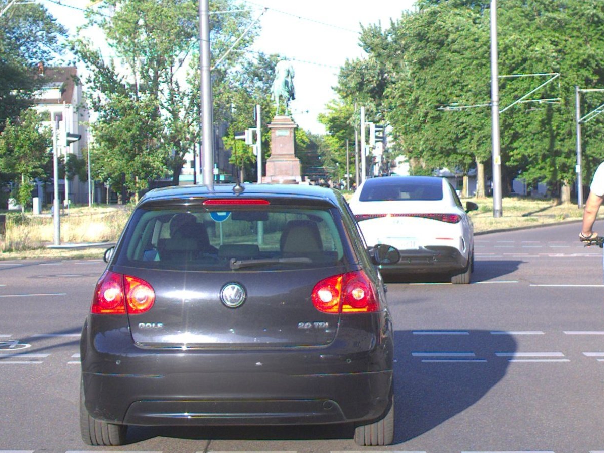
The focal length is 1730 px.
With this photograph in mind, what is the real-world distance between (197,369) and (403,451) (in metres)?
1.25

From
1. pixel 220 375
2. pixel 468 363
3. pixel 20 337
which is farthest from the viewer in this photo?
pixel 20 337

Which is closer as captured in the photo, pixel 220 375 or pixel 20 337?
pixel 220 375

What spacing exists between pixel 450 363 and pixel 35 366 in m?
3.27

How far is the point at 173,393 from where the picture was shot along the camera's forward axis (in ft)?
28.4

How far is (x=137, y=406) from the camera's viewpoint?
8.73 meters

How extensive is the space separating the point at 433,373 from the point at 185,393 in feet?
15.3

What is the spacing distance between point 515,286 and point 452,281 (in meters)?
1.19

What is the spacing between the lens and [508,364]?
535 inches

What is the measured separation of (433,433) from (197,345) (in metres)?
2.09

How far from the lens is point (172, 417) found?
870 cm

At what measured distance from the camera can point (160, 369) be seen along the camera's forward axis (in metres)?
8.72

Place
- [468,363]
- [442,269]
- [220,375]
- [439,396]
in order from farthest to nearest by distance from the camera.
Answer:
[442,269], [468,363], [439,396], [220,375]

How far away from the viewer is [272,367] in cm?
857

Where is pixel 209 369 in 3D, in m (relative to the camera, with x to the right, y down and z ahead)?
(-0.47, 0.72, 8.74)

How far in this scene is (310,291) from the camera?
8.77m

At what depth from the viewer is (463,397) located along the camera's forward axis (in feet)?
38.7

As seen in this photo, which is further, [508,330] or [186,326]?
[508,330]

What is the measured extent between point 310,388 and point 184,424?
653 mm

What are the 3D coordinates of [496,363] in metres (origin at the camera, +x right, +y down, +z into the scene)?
(1.54, 1.08, 13.66)

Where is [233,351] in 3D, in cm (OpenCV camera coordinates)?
(-34, 62, 868)

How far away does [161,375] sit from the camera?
874 cm

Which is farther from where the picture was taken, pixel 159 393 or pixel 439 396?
pixel 439 396
